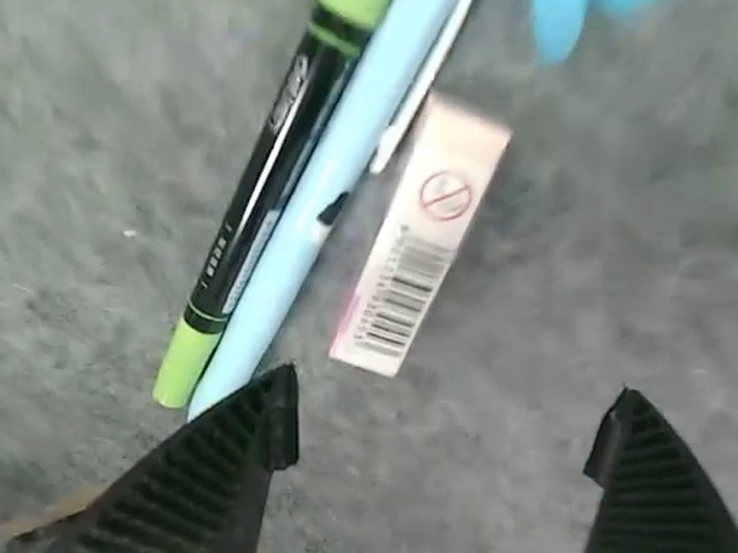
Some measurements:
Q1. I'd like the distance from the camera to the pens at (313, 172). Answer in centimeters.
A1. About 12.9 cm.

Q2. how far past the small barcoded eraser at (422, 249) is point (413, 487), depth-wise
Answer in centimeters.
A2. About 4.7 cm.

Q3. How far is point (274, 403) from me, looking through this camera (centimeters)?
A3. About 11.8 cm.

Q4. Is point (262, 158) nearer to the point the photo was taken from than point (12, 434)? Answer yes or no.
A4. Yes.

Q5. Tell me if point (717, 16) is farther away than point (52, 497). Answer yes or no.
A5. No.

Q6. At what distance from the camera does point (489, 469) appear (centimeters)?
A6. About 17.2 cm.

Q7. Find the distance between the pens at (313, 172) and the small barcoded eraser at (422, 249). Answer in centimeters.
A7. About 2.7 cm.

